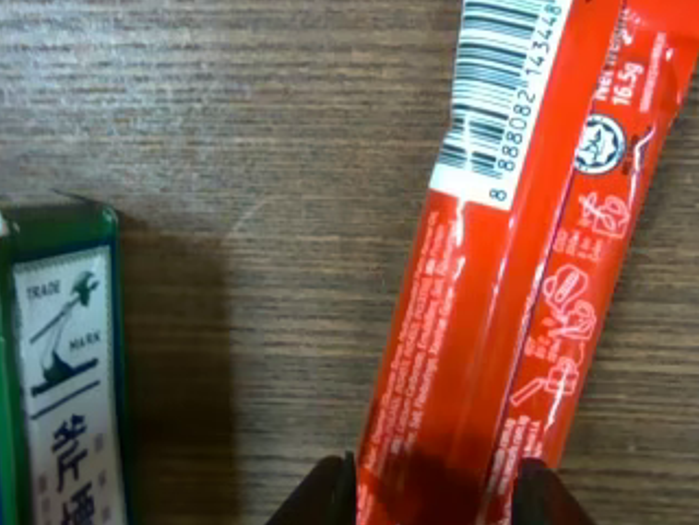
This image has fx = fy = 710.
Need depth of the point at (427,226) from the camera.
Answer: 102 mm
Which of the point at (16,416) and the point at (51,119) is the camera farther from?
Answer: the point at (51,119)
Looking at this photo, what's the depth of the point at (337,405)?
Answer: 115 mm
I need to know which is nearer the camera, the point at (608,189) or the point at (162,230).
Answer: the point at (608,189)
What distance separates the point at (427,226) from the point at (162,230)?
Answer: 43 mm
The point at (51,119) is how far from the point at (16,416)?
Answer: 49 mm
